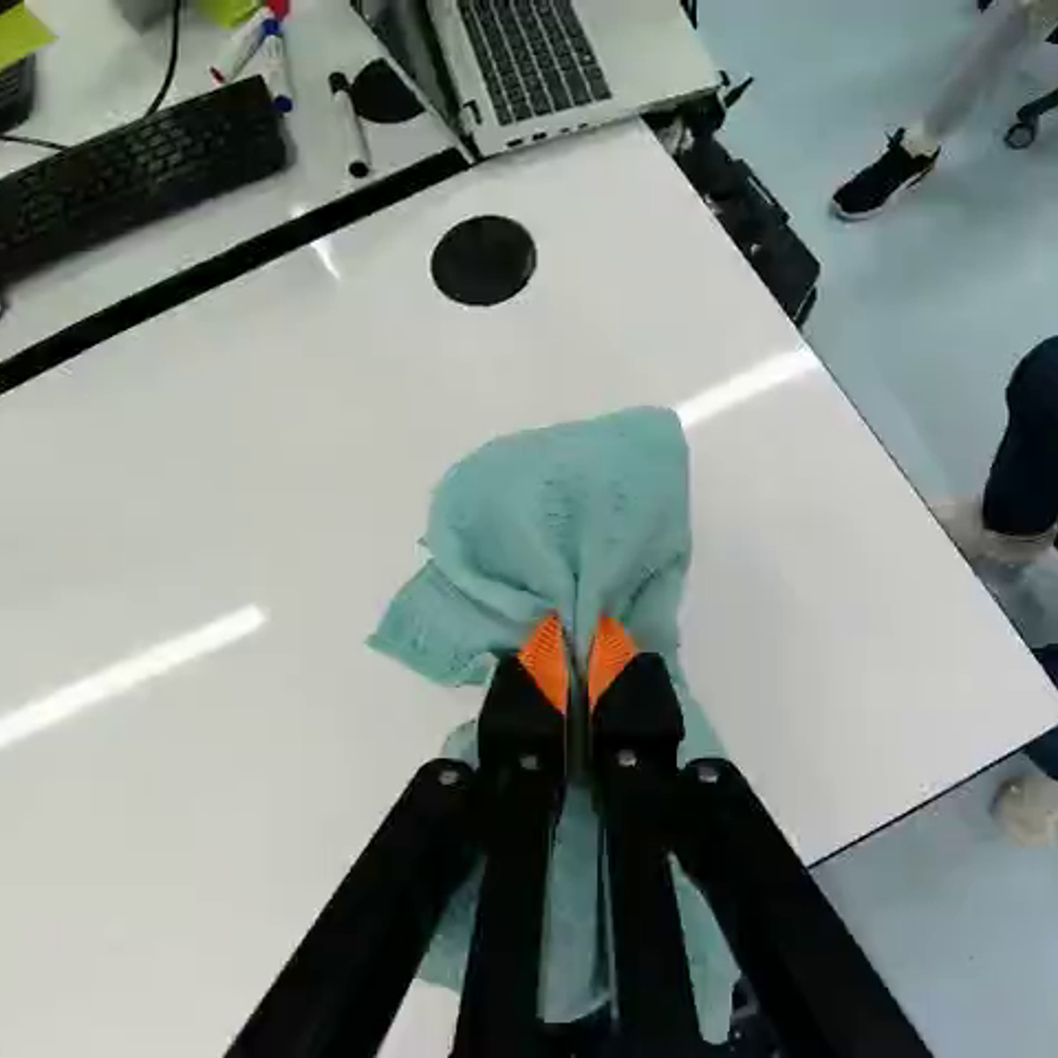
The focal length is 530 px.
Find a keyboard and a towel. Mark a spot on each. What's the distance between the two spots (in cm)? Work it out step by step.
Keyboard: pixel (536, 56), depth ≈ 47.4 cm
Towel: pixel (565, 519), depth ≈ 17.4 cm
Difference in the image plane ≈ 44.0 cm
Depth difference = 47.4 - 17.4 = 30.0 cm
Distance = sqrt(difference in the image plane^2 + depth difference^2) = sqrt(44.0^2 + 30.0^2) = 53.3 cm
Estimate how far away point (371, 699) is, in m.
0.358
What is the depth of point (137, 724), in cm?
36.4
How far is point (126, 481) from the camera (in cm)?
41.5
